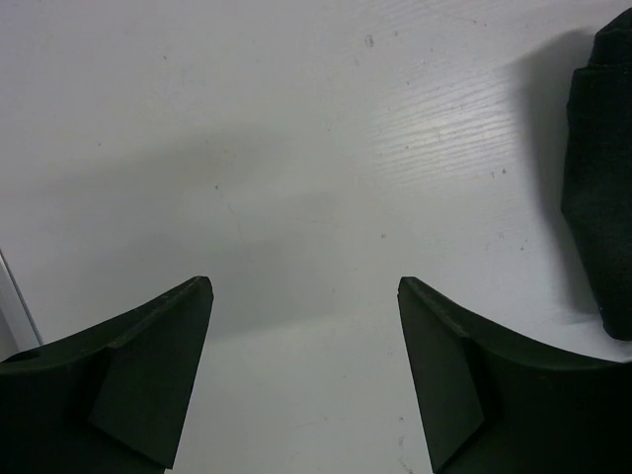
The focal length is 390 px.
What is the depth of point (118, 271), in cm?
29.1
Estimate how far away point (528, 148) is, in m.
0.259
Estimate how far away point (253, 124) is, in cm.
26.3
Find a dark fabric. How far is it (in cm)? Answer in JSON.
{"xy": [597, 167], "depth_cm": 23.4}
